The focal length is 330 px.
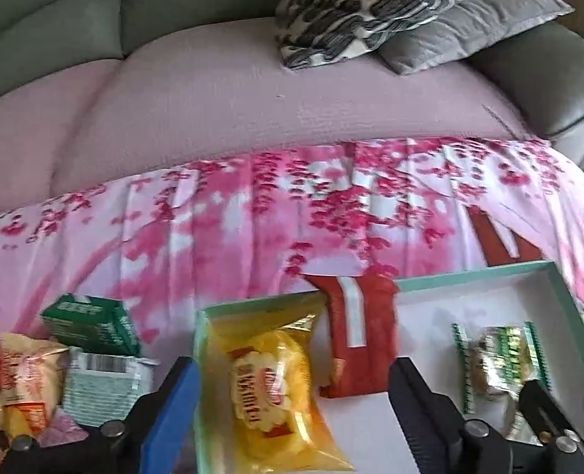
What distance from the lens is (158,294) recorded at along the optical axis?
0.24 metres

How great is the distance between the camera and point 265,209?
0.959 feet

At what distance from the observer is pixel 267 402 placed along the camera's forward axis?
0.15 meters

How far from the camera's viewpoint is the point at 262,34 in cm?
54.6

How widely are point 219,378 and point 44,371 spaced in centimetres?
13.5

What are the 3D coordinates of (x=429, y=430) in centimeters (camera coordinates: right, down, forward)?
(3.7, 5.0, 7.2)

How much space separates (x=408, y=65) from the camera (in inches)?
17.12

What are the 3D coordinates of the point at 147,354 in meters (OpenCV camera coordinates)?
(-0.104, 0.082, 0.212)

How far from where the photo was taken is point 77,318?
0.609ft

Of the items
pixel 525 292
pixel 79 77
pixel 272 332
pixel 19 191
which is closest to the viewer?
pixel 272 332

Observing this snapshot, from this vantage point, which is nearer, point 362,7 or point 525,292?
point 525,292

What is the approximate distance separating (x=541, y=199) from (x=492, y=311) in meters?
0.19

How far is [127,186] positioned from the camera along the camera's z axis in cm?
32.5

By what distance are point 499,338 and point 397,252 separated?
0.11 m

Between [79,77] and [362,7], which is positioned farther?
[79,77]

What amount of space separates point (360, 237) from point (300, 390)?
0.15 m

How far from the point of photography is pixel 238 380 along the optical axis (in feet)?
0.52

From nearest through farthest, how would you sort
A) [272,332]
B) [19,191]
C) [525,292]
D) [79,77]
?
[272,332] < [525,292] < [19,191] < [79,77]

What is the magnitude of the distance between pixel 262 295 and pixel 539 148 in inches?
17.55

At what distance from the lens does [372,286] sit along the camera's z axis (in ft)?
0.62

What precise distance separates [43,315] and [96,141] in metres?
0.29

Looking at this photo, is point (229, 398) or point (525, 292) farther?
point (525, 292)

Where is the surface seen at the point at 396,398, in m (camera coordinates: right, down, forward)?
(0.035, 0.052, 0.096)
